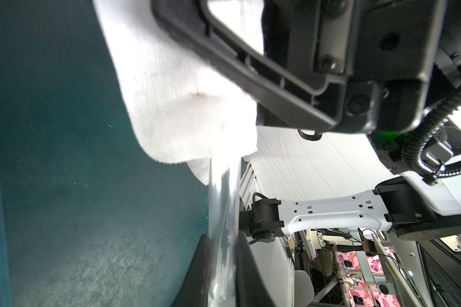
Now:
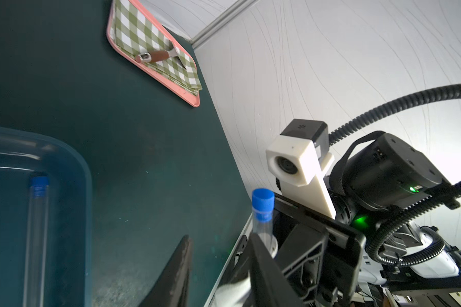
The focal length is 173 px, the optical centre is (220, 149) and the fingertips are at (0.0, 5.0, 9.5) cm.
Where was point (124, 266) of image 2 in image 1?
[88, 238]
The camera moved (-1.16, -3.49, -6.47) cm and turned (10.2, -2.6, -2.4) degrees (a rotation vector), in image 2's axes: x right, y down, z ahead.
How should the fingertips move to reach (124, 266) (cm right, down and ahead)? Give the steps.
Same point in image 1: (88, 238)
Lens distortion: small
Without the rotation = (88, 238) rotated by (-10.2, 2.6, 2.4) degrees = (82, 271)
Disparity in x = 82 - 124 = -42 px
Pixels from centre = 82 - 220 = -138 px
Depth = (focal length × move right - pixels from centre × move ahead) / disparity = (173 × (-1.16) - (-138) × (-6.47)) / (-42) = (-200.68 - 892.86) / (-42) = -1093.54 / (-42) = 26.0 cm
Right of the camera ≈ -14.5 cm
Down from the camera ≈ 16.6 cm
Offset = (right, down, depth) - fingertips = (-14.5, 16.6, 26.0) - (0.0, 5.0, 9.5) = (-14.5, 11.6, 16.5) cm
Between the fingers? no
